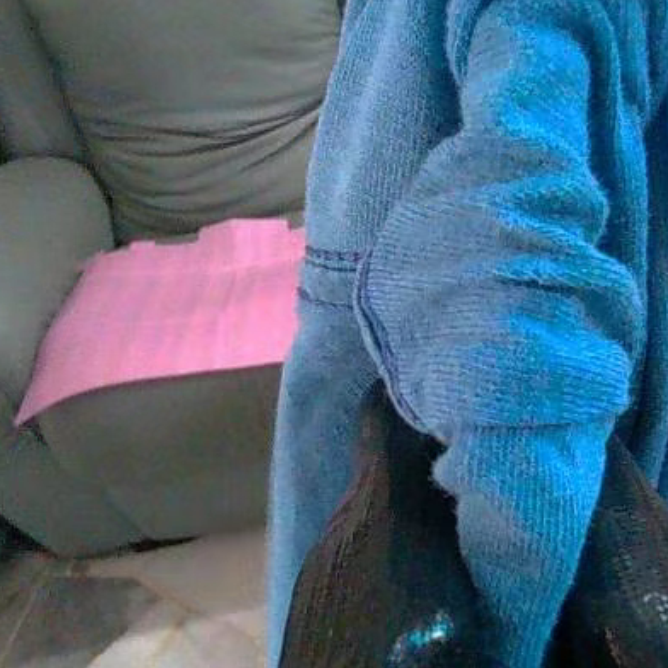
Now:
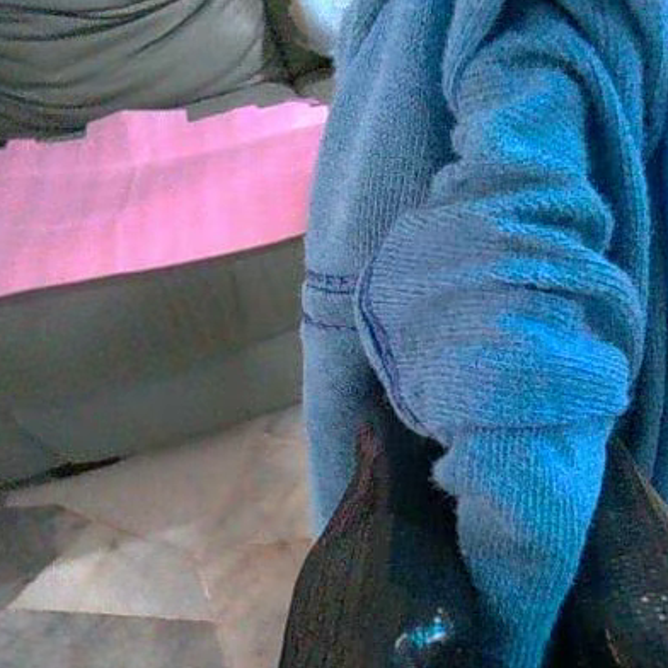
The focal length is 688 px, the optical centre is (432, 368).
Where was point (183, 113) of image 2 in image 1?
[284, 222]
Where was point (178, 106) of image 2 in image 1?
[280, 216]
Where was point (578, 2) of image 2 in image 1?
moved
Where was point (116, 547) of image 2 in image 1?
[183, 626]
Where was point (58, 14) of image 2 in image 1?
[185, 135]
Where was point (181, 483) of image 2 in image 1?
[250, 567]
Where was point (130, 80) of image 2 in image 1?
[240, 191]
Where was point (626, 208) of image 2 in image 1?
on the gripper
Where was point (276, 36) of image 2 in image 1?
hidden
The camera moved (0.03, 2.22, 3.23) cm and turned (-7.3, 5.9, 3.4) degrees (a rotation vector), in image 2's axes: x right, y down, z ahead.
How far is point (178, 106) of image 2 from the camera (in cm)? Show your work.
Match in image 1: (280, 216)
Lens distortion: small
With the camera's turn undone = (280, 216) rotated by (7.3, -5.9, -3.4) degrees = (184, 127)
Shift in y = 127 - 106 = 21 px
Pixels from centre = 127 - 368 = -241 px
Depth = (focal length * move down - pixels from centre * move ahead) / shift = (688 * 2.22 - (-241) * 3.23) / 21 = (1527.36 - (-778.43)) / 21 = 2305.79 / 21 = 109.8 cm
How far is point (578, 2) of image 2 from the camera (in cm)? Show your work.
Match in image 1: it moved, so can't triangulate
Depth ~ 7.3 cm
